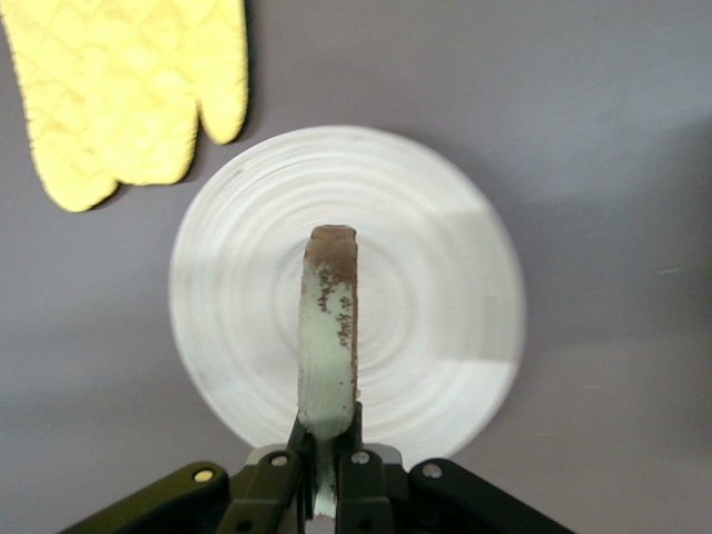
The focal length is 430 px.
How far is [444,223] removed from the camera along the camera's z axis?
33.4 centimetres

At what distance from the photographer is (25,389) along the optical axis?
51.5 centimetres

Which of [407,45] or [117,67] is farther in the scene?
[117,67]

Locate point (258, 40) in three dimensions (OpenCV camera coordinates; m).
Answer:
(-0.088, -0.201, 0.376)

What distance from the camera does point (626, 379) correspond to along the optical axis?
1.141 feet

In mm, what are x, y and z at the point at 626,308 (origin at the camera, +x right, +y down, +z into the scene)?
(213, 32, 339)

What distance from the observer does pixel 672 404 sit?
1.122 feet

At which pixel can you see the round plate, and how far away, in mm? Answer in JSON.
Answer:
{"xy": [445, 322], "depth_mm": 356}

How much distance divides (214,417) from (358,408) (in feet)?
1.15

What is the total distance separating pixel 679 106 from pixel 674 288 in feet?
0.44

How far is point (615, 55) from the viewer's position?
0.31 metres

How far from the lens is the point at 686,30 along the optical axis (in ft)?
0.98

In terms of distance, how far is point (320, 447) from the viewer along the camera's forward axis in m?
0.13

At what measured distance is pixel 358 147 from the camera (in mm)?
331

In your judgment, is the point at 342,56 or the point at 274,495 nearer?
the point at 274,495

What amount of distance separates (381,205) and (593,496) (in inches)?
12.30

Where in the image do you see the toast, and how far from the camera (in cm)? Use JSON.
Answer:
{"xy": [330, 334], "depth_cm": 12.3}

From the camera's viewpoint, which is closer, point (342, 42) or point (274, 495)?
point (274, 495)

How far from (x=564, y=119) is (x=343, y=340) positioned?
0.963ft
